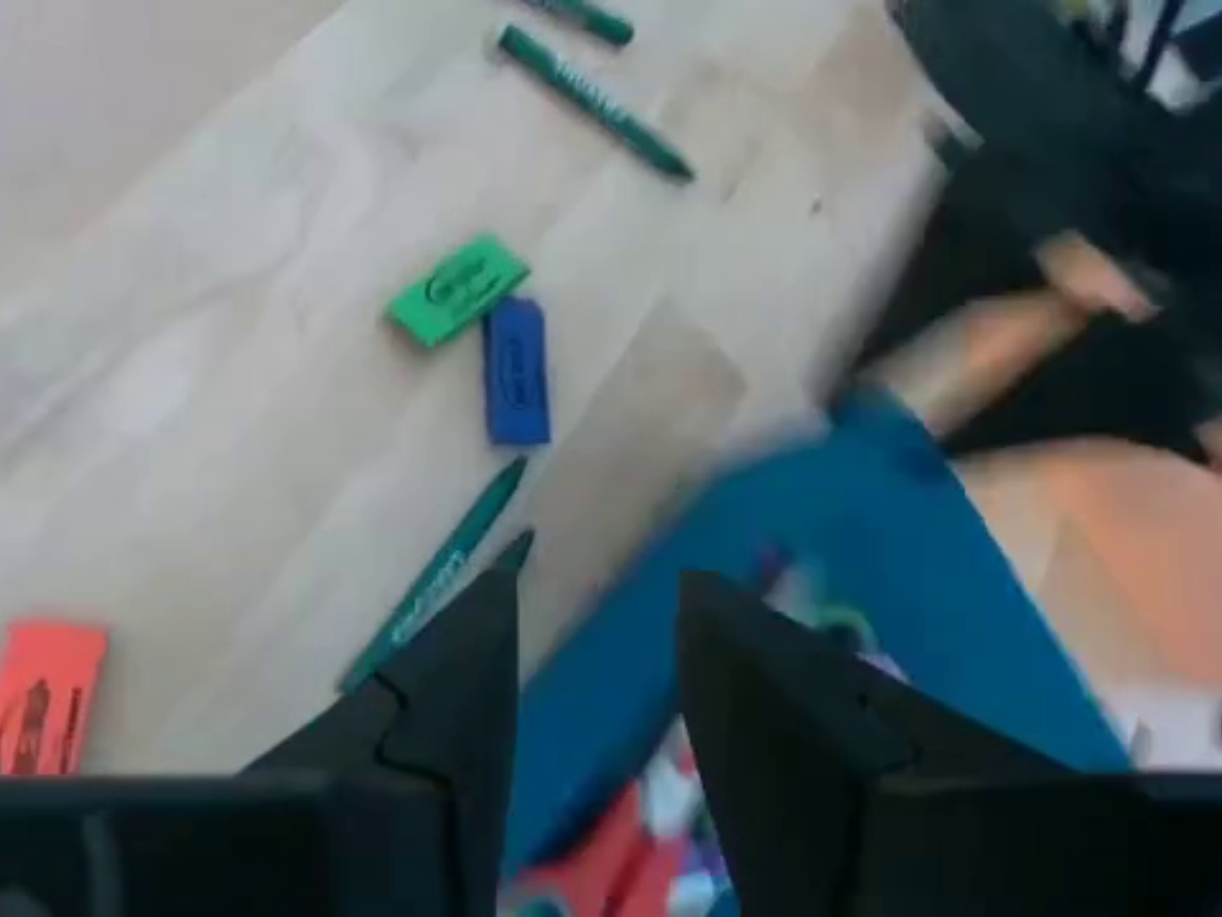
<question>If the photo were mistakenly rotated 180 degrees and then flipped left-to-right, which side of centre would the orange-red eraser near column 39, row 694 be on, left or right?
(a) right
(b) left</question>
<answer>(b)</answer>
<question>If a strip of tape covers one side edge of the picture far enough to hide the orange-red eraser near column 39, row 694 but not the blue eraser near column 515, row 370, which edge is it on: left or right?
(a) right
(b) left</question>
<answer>(b)</answer>
